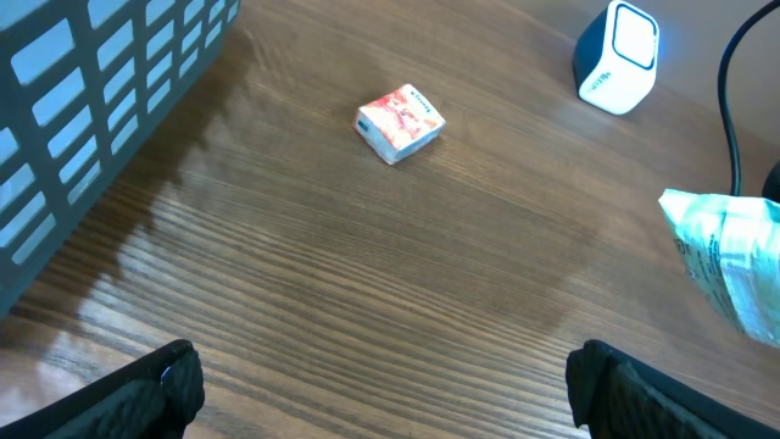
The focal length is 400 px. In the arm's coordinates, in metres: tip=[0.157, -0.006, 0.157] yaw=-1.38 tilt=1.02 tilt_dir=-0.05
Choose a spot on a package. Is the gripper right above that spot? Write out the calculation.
Package: at (399, 122)
Going straight down, the gripper lands at: (283, 411)
Gap right in the image ≈ 0.065 m
Gap up in the image ≈ 0.232 m
Image right, in the arm's axes = (cos(yaw), sin(yaw)) = (cos(-1.38), sin(-1.38)) = (0.190, -0.982)
Image up, in the arm's axes = (-sin(yaw), cos(yaw)) = (0.982, 0.190)
Move = gap right * image right + gap up * image up = 0.065 * (0.190, -0.982) + 0.232 * (0.982, 0.190) = (0.240, -0.020) m
Goal = tip + move = (0.157, -0.006) + (0.240, -0.020) = (0.397, -0.026) m
Distance to move = sqrt(0.240^2 + (-0.020)^2) = 0.241 m
Lined up (within 0.02 m)? 0.241 >= 0.02, so no
